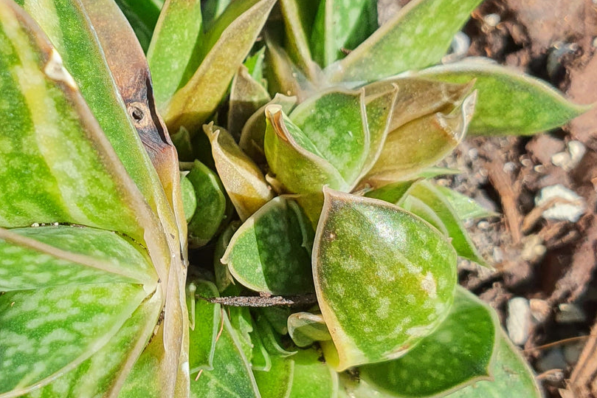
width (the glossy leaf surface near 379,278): 2 centimetres
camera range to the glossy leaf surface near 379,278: 12 centimetres
